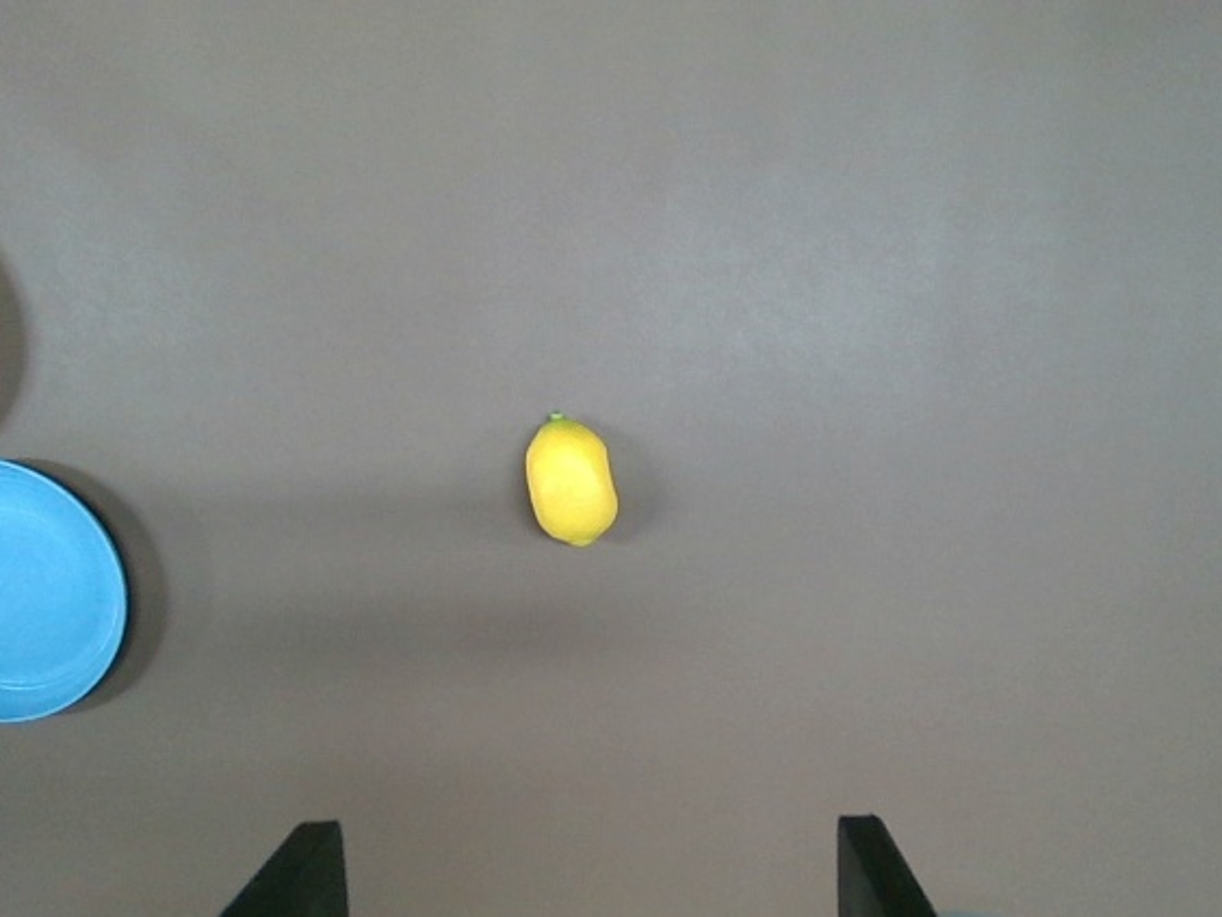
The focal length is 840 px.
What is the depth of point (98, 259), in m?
0.588
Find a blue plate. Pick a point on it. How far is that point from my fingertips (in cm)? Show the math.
Where the fingertips would meet: at (593, 829), depth ≈ 16.4 cm
Blue plate: at (40, 595), depth ≈ 61.0 cm
Forward = object depth - fingertip depth = 61.0 - 16.4 = 44.6 cm
Right of the fingertips ≈ -43.6 cm
Down from the fingertips ≈ -0.7 cm
Total distance = √(forward² + right² + down²) = √(44.6² + (-43.6)² + (-0.7)²) = 62.4 cm
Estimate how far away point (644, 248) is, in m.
0.588
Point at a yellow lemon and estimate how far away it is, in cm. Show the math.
Pixel: (573, 497)
Edges: (555, 412), (583, 546)
Size in pixels = √((583 - 555)² + (546 - 412)²) = 137 px
Real size ≈ 9.3 cm
Distance = focal length · real size / size in pixels = 840 · 9.3 / 137 = 57.0 cm
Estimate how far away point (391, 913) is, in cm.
66.9
